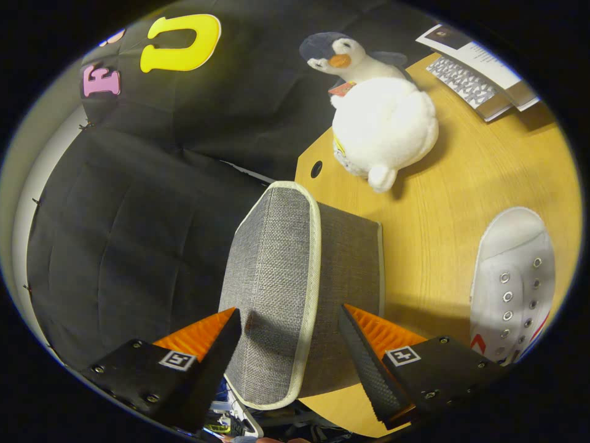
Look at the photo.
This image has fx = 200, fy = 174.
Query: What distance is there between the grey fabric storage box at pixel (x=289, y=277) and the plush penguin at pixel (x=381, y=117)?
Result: roughly 22.0cm
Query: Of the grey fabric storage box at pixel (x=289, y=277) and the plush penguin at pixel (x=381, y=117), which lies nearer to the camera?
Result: The grey fabric storage box is in front.
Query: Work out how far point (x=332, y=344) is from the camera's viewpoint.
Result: Roughly 15.5cm from the viewpoint.
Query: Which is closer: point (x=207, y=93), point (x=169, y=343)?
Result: Point (x=169, y=343) is in front.
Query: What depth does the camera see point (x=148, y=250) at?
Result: The camera is 71.4cm from point (x=148, y=250).
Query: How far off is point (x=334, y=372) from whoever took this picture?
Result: Maybe 14.3cm.
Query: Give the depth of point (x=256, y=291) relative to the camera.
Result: Maybe 15.3cm.
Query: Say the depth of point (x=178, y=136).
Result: Roughly 77.7cm.
